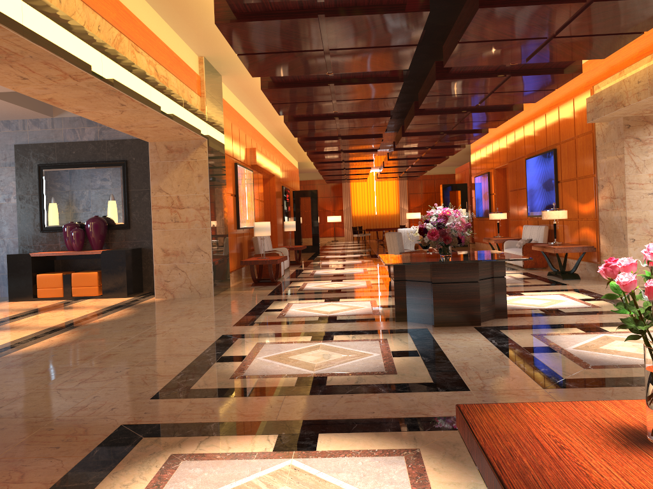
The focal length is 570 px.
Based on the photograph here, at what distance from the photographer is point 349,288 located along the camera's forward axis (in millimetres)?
10171

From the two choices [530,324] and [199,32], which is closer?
[530,324]

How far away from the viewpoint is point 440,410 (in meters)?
3.60

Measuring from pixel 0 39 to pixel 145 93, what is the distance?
2.54m

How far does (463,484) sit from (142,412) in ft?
7.28

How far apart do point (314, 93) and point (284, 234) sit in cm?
1211

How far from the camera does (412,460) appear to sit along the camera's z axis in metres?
2.88

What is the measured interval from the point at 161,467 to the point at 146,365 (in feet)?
7.56

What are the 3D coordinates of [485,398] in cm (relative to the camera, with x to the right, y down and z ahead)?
(107, 119, 379)

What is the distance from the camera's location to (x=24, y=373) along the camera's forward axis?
4.98 m

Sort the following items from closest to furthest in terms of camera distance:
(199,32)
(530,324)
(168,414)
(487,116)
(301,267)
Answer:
1. (168,414)
2. (530,324)
3. (199,32)
4. (487,116)
5. (301,267)

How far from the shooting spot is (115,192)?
1092 cm

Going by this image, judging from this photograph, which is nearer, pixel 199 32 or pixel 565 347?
pixel 565 347

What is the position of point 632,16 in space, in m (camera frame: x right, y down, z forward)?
(3.26, -2.19, 6.02)

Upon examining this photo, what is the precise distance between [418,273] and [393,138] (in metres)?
14.7

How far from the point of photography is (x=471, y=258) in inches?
254

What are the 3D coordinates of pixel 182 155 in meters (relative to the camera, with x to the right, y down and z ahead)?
(-2.51, -1.16, 9.82)

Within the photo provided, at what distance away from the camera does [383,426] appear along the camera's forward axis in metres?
3.35

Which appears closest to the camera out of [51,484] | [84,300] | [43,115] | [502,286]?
[51,484]

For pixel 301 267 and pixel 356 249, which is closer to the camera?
pixel 301 267

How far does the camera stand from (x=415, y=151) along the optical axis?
57.8ft

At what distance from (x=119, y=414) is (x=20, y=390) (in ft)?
4.00

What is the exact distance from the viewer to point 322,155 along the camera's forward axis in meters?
17.4
